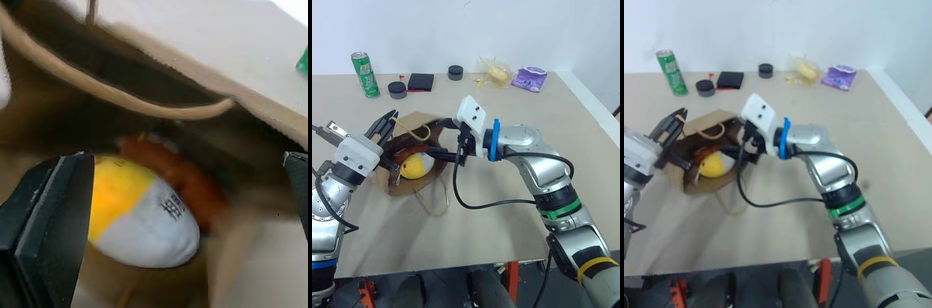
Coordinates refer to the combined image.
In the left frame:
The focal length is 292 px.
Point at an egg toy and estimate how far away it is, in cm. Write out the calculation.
Position in the image: (134, 214)
Opposite edges: (141, 267), (149, 170)
Size in the image = sqrt((149 - 141)^2 + (267 - 170)^2) = 97 px
Real size ≈ 6.2 cm
Distance from the camera = focal length * real size / size in the image = 292 * 6.2 / 97 = 18.7 cm
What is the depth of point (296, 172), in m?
0.096
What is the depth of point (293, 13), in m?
0.650
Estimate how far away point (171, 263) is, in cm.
17.1
